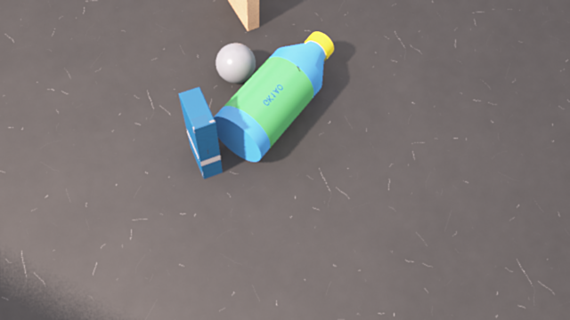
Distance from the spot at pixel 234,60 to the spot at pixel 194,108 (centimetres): 11.7
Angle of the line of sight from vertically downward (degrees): 29
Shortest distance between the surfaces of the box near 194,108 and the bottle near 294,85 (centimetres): 0.6
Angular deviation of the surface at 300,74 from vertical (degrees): 60
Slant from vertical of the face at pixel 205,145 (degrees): 0
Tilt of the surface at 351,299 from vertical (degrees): 90
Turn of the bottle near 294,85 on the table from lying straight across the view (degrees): 54
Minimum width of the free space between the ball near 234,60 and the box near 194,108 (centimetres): 6.8
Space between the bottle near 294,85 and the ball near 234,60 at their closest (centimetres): 1.1
